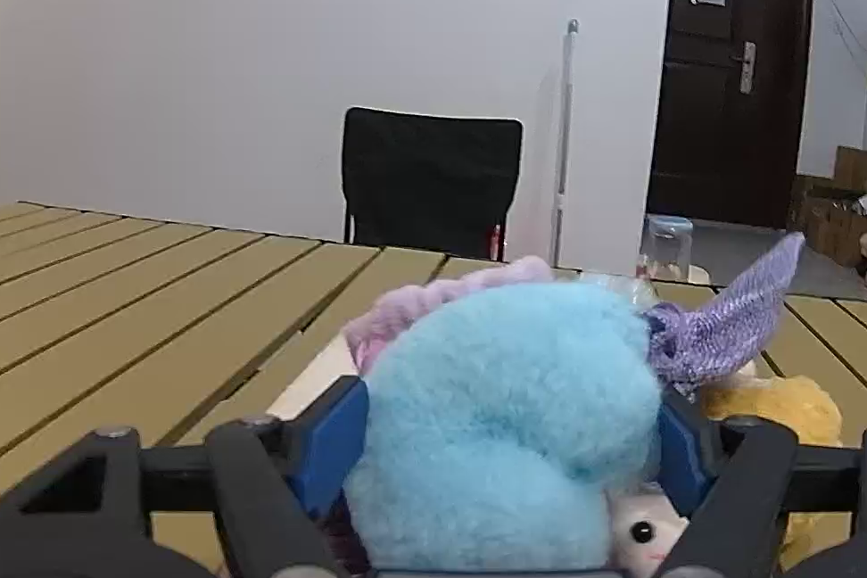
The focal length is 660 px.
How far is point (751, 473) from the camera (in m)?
0.079
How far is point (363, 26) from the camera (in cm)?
173.8
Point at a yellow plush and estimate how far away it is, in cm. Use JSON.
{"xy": [800, 405], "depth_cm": 20.5}
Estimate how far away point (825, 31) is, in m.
3.753
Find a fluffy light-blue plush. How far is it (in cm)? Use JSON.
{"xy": [517, 405], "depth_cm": 12.1}
